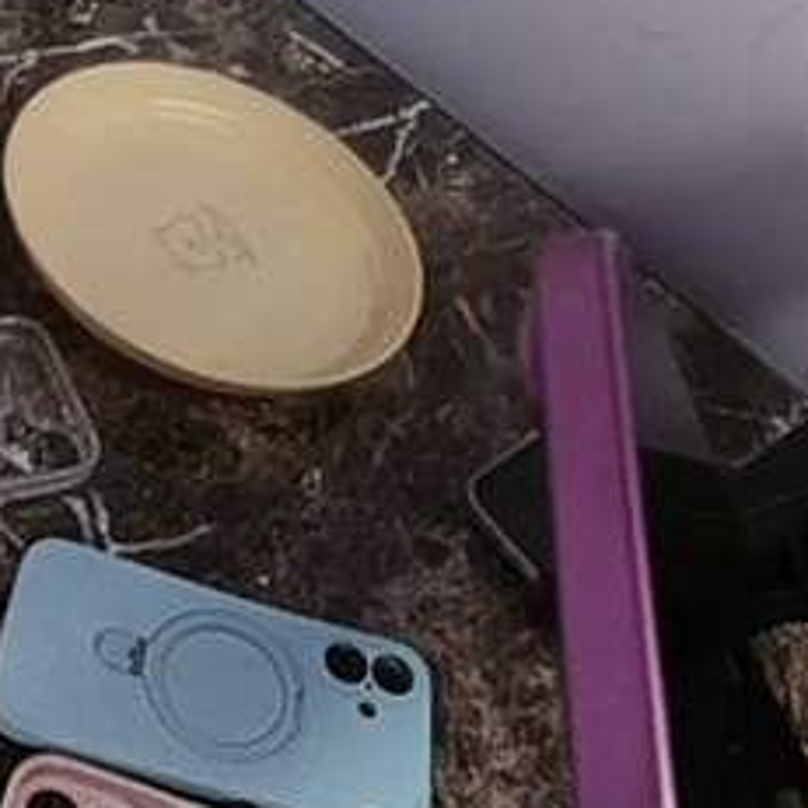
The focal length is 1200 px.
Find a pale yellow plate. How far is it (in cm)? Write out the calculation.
Location: (187, 211)
Opposite edges: (11, 132), (408, 331)
Apparent size = sqrt((408 - 11)^2 + (331 - 132)^2) = 444 px
True size ≈ 19.5 cm
Distance from the camera = focal length * true size / apparent size = 1200 * 19.5 / 444 = 52.7 cm
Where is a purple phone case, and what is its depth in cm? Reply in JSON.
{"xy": [592, 645], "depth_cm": 10.5}
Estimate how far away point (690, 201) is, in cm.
77.3
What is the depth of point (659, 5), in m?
0.74
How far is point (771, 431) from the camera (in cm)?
67.3
